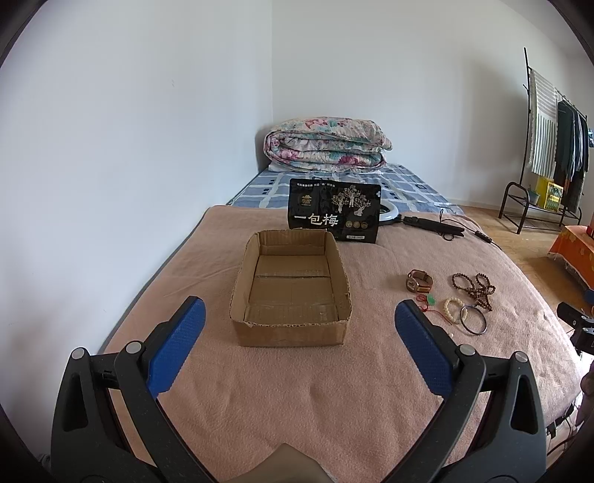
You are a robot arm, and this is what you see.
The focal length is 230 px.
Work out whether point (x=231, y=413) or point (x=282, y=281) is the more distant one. Checking point (x=231, y=413) against point (x=282, y=281), the farther from the camera turns out to be point (x=282, y=281).
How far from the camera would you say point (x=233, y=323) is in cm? The depth at point (x=233, y=323) is 28.1 centimeters.
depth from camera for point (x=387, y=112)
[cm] Relative to the camera, point (x=387, y=112) sits at a depth of 149.2 centimeters.
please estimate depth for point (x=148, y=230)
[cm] In this image, the depth of point (x=148, y=230) is roughly 44.3 centimeters.
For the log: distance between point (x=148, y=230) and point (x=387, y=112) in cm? A straight line from point (x=148, y=230) to point (x=387, y=112) would be 173.9 centimeters long.
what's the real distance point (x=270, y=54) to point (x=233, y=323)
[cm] Point (x=270, y=54) and point (x=233, y=323) are 179.9 centimeters apart.
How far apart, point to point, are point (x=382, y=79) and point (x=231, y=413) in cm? The Euclidean distance from point (x=382, y=79) to point (x=231, y=413) measures 196.1 centimeters.
